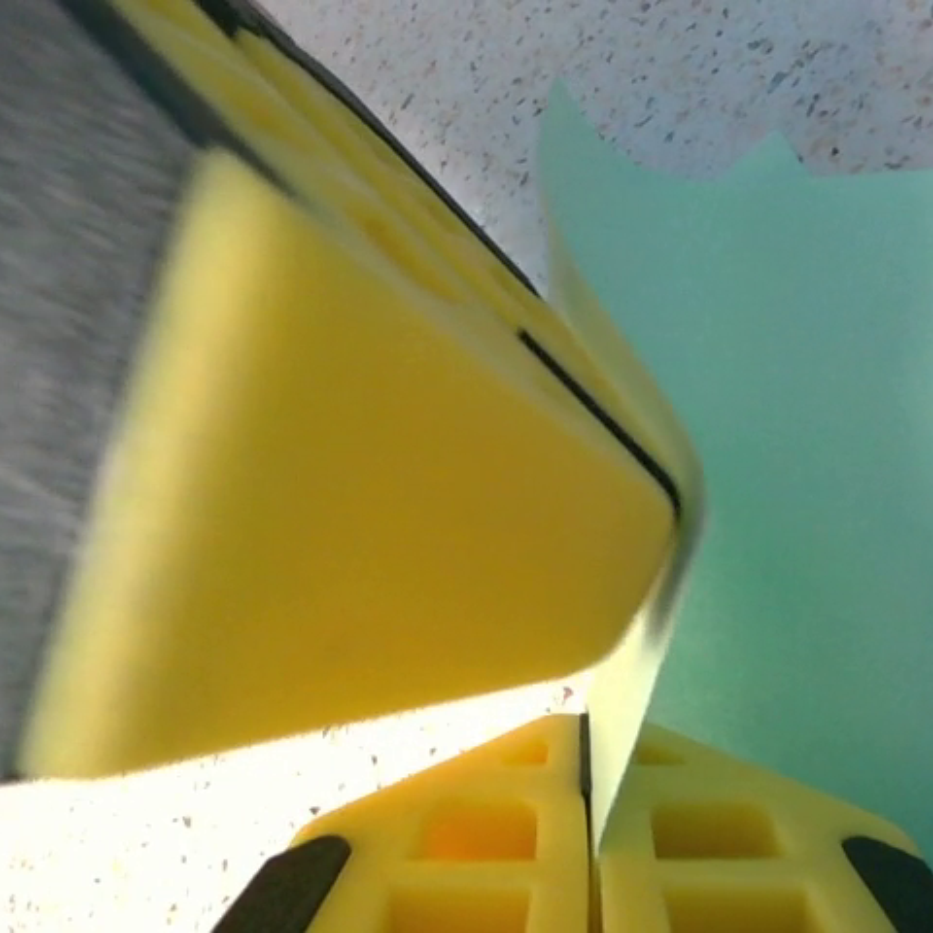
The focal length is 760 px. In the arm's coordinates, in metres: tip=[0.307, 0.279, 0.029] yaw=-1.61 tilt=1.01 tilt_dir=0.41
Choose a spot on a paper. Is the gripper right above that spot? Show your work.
Paper: at (862, 341)
Where the gripper would land: (593, 756)
Gap right in the image ~ 0.036 m
Gap up in the image ~ 0.057 m
Image right, in the arm's axes = (cos(yaw), sin(yaw)) = (cos(-1.61), sin(-1.61)) = (-0.039, -0.999)
Image up, in the arm's axes = (-sin(yaw), cos(yaw)) = (0.999, -0.039)
Move = gap right * image right + gap up * image up = 0.036 * (-0.039, -0.999) + 0.057 * (0.999, -0.039) = (0.056, -0.038) m
Target = tip + move = (0.307, 0.279) + (0.056, -0.038) = (0.363, 0.241) m
Length of the move = sqrt(0.056**2 + (-0.038)**2) = 0.068 m
Lined up (within 0.02 m)? 0.068 >= 0.02, so no
